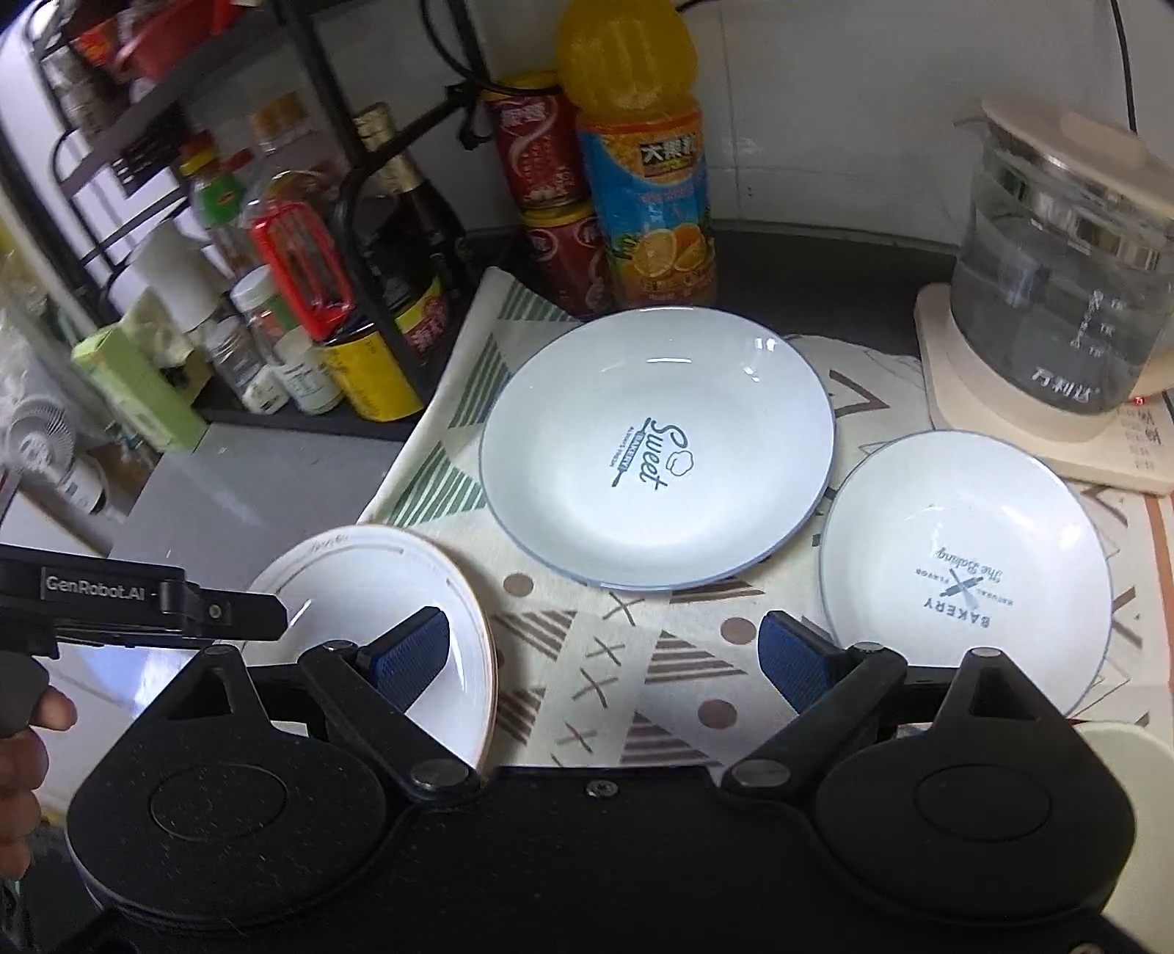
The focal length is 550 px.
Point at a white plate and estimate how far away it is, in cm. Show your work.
Location: (658, 448)
Edges: (480, 449), (832, 449)
Span in the image = 832 - 480 = 352 px
Actual span ≈ 19.8 cm
Depth = focal length * actual span / span in the image = 550 * 19.8 / 352 = 30.9 cm
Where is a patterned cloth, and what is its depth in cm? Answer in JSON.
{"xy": [609, 677], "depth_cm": 25.8}
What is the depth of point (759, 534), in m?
0.27
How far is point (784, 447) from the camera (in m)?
0.30
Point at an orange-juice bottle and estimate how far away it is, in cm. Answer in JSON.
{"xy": [625, 54], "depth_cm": 23.4}
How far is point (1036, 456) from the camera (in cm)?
25.2
